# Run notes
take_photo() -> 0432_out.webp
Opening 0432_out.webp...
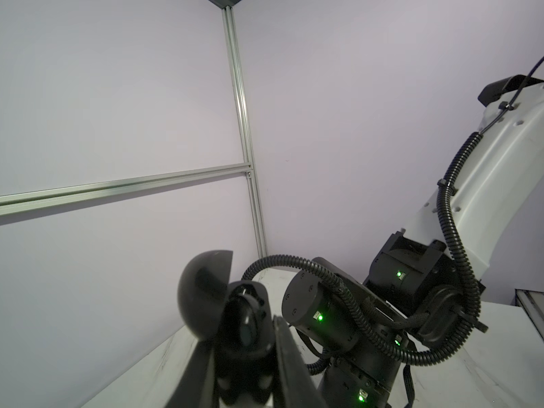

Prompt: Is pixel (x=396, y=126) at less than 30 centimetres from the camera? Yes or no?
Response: no

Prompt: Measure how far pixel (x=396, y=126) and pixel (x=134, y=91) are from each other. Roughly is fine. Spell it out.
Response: seventy centimetres

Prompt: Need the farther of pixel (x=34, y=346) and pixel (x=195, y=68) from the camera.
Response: pixel (x=195, y=68)

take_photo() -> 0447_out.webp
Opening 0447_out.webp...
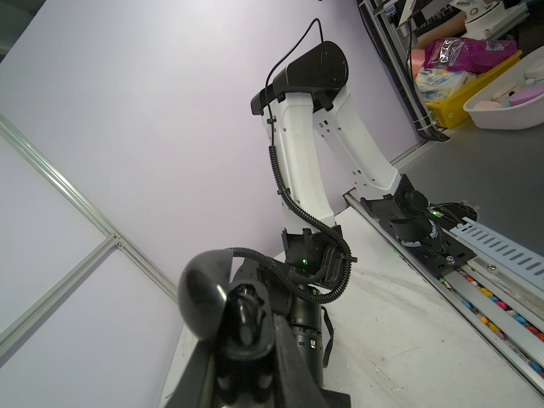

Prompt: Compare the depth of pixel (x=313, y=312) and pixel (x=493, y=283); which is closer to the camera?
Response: pixel (x=313, y=312)

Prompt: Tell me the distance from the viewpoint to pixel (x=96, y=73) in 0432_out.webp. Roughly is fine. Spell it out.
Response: forty-six centimetres

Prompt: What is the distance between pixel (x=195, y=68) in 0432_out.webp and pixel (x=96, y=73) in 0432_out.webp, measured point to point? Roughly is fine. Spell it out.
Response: thirty-one centimetres

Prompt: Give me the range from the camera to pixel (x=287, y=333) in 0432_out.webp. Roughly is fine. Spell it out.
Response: eight centimetres

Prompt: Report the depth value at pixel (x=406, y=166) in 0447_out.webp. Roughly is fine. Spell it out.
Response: seventy-four centimetres

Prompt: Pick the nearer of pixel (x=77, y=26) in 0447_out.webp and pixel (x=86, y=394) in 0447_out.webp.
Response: pixel (x=86, y=394) in 0447_out.webp

